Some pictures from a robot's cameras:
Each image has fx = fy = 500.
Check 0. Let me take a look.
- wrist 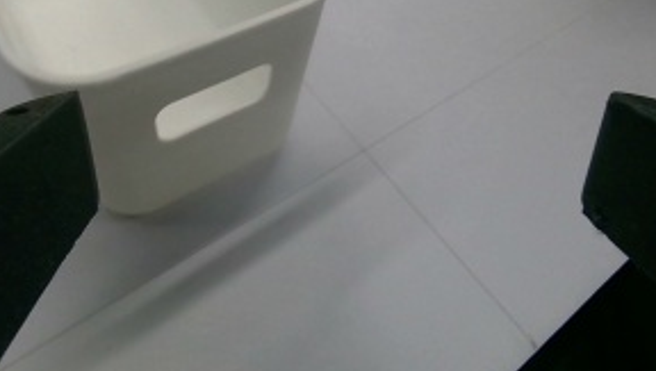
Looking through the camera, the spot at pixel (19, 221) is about 6.7 cm away.
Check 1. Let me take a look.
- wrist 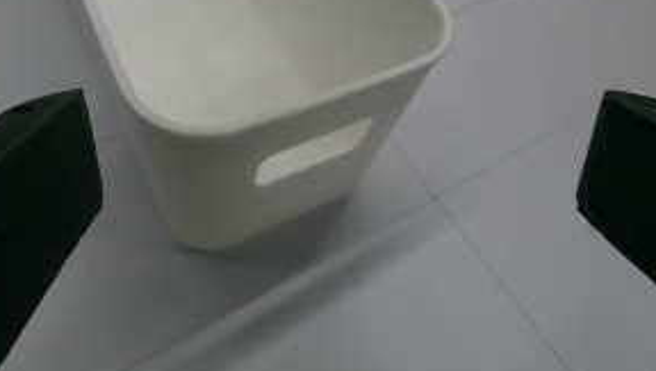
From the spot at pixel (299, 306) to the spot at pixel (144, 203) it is 7.6 cm.
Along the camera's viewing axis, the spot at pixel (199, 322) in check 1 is 18.4 cm out.
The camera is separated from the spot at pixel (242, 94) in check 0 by 23.4 cm.
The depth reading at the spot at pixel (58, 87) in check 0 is 11.4 cm.
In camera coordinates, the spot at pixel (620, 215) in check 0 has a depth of 8.5 cm.
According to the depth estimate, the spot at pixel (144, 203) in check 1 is 20.2 cm from the camera.
